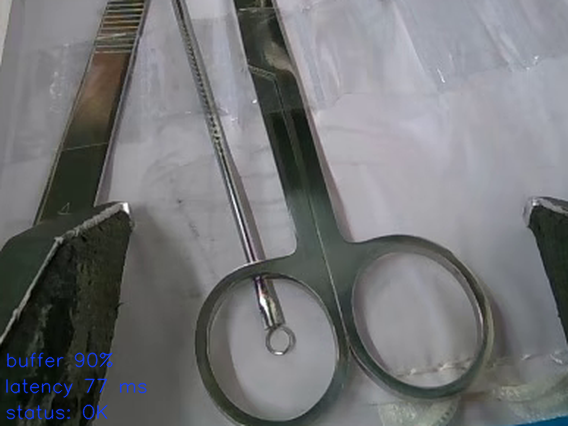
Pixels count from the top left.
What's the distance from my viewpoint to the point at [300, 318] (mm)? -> The depth is 95 millimeters.
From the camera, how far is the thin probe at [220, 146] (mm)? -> It's 115 millimeters away.
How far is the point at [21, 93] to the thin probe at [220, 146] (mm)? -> Somewhere around 48 millimeters.
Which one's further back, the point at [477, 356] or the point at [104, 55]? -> The point at [104, 55], it's more distant.
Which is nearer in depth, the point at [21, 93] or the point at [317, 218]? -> The point at [317, 218] is nearer.
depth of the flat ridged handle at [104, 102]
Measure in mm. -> 122 millimeters from the camera.
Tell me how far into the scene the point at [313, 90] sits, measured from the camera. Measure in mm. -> Approximately 121 millimeters.
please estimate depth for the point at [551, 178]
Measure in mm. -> 106 millimeters, roughly.
